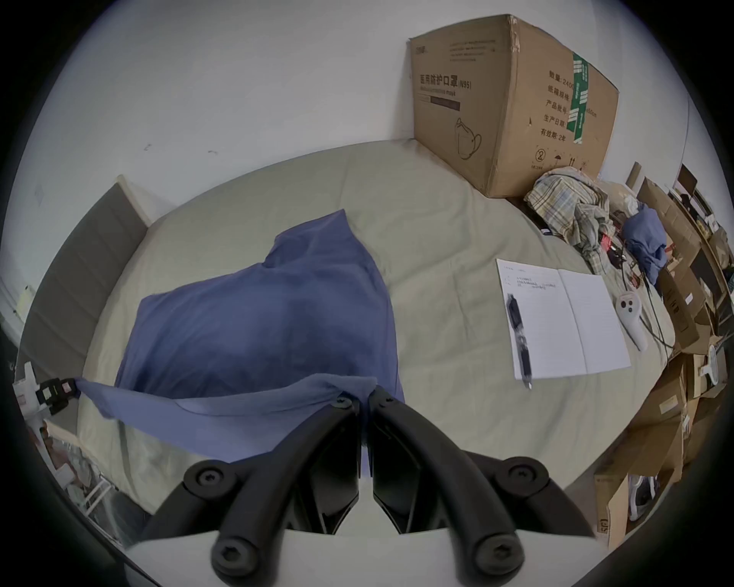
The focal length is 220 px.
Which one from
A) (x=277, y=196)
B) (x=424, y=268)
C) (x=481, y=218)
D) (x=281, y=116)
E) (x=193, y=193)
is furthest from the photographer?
(x=193, y=193)

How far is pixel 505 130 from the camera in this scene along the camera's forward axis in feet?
1.087

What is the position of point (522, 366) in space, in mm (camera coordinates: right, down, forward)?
(213, 100, 239)

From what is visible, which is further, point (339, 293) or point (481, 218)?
point (481, 218)

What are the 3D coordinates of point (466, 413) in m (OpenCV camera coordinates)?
(0.119, 0.144, 0.219)

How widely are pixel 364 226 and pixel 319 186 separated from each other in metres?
0.262

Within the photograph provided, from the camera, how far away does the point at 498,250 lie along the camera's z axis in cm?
36.4

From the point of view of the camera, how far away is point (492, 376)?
0.788 ft

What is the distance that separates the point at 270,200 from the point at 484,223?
1.901ft

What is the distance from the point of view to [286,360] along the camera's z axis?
0.911ft

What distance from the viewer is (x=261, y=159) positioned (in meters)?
0.796

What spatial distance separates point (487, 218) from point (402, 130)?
0.709m

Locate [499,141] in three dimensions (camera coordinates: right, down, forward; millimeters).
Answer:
(309, -357, 364)

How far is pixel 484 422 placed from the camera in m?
0.208

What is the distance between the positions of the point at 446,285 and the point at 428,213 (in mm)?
203

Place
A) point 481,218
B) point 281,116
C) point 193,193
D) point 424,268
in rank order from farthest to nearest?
point 193,193
point 281,116
point 481,218
point 424,268

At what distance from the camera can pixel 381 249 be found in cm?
38.8

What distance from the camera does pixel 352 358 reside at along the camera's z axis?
0.875 feet

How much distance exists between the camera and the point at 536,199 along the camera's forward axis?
0.394 m

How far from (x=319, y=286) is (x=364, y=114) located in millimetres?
861

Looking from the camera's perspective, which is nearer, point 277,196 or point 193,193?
point 277,196

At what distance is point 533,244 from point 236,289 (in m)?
0.605

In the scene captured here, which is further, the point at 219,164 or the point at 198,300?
the point at 219,164
